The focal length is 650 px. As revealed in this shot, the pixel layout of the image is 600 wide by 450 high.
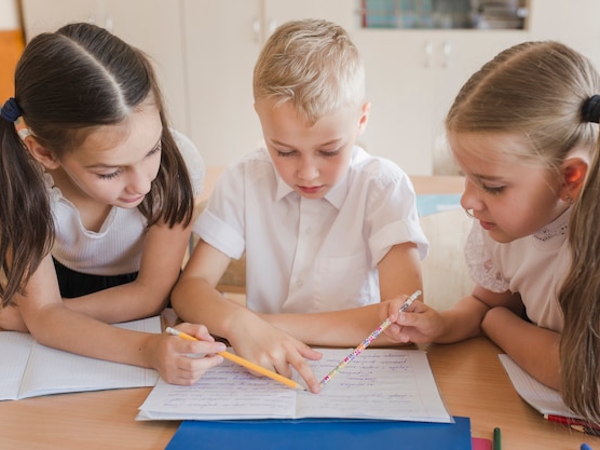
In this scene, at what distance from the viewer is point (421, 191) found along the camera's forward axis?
196cm

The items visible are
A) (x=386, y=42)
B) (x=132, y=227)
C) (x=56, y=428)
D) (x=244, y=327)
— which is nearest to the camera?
(x=56, y=428)

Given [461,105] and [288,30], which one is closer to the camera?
[461,105]

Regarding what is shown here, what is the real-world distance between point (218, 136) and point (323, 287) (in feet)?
9.27

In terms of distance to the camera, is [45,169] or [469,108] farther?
[45,169]

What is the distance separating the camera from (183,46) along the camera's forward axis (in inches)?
153

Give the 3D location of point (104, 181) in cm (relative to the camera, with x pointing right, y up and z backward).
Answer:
(-32, 7, -105)

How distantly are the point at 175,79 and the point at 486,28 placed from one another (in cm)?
183

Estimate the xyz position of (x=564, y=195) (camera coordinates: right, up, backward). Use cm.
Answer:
(36, 4, -89)

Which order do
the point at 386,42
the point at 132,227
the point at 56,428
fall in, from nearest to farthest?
the point at 56,428 < the point at 132,227 < the point at 386,42

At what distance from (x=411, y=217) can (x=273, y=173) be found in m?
0.29

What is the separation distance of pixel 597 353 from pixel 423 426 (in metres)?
0.23

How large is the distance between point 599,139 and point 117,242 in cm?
87

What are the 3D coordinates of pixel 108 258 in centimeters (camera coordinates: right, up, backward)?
(-38, -7, -128)

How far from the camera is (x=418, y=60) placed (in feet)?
11.6

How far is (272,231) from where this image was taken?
4.24 ft

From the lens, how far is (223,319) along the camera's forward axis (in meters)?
1.03

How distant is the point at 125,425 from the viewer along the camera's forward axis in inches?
32.6

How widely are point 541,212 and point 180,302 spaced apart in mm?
619

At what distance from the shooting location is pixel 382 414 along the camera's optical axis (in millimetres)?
818

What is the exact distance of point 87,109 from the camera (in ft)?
3.25

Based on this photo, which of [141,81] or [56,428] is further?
[141,81]

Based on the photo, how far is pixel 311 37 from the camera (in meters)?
1.12
